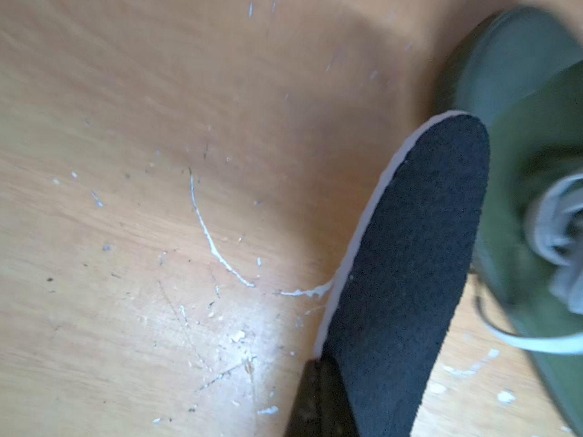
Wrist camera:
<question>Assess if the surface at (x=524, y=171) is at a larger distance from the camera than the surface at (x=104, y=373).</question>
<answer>No.</answer>
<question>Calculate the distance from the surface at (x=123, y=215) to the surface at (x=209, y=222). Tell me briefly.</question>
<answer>approx 43 millimetres</answer>
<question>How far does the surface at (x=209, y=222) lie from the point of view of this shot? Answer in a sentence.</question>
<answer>It's roughly 169 millimetres from the lens.</answer>
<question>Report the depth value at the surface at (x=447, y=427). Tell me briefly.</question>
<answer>Around 201 millimetres.</answer>
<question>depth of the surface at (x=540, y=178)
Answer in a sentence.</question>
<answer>The depth is 139 millimetres.</answer>
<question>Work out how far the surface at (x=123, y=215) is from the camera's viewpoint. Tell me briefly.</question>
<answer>Somewhere near 165 millimetres.</answer>
